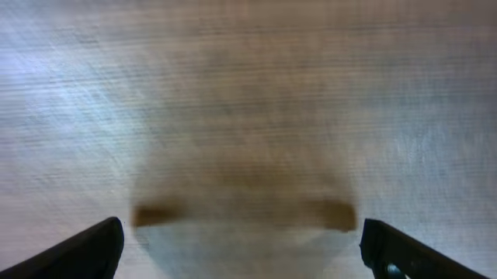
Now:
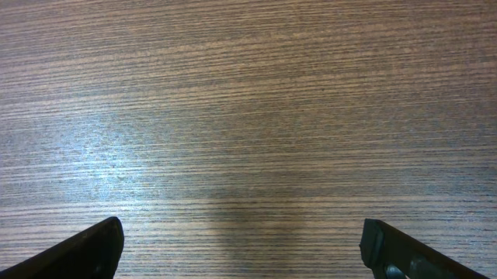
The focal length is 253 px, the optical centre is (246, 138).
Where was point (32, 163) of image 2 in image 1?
out of view
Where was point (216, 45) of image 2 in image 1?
out of view
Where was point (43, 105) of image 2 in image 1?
out of view
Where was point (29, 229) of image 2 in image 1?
out of view
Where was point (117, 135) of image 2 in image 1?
out of view
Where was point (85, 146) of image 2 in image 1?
out of view
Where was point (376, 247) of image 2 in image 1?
on the gripper
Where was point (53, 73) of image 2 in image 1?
out of view
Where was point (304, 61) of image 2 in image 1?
out of view
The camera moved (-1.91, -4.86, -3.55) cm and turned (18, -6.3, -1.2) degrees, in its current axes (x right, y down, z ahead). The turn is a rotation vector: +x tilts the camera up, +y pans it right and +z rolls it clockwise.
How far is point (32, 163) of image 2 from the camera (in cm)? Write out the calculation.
Same point in image 1: out of view, so can't triangulate
Depth by eye ≈ 15.5 cm
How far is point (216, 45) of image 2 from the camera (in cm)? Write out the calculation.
Same point in image 1: out of view, so can't triangulate
Depth by eye ≈ 15.3 cm
